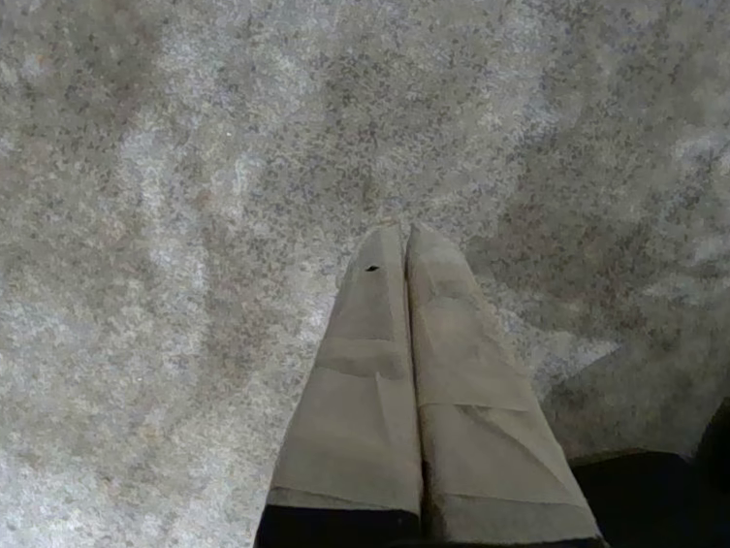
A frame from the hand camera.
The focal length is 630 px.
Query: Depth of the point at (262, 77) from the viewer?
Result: 16.3 inches
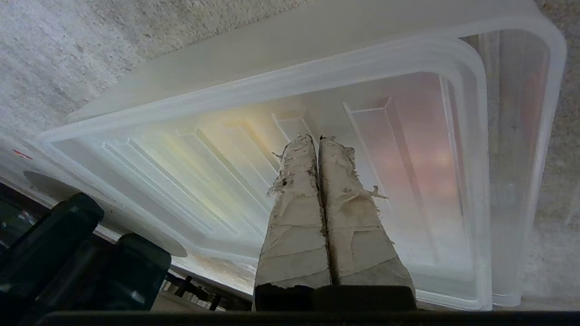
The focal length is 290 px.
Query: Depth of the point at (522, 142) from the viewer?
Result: 6.3 inches
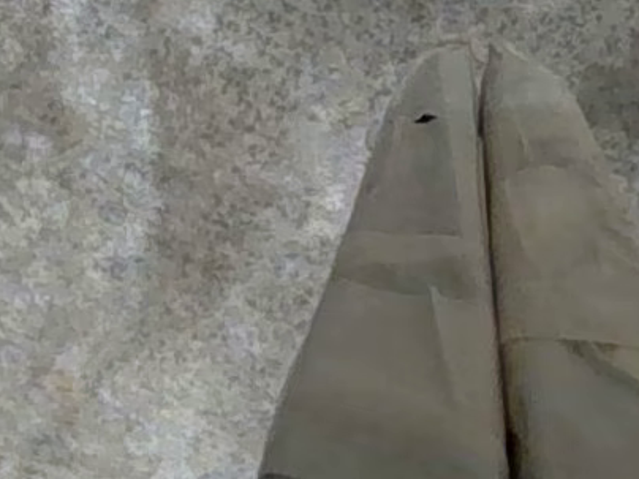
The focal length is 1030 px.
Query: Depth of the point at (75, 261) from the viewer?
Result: 19.9 inches
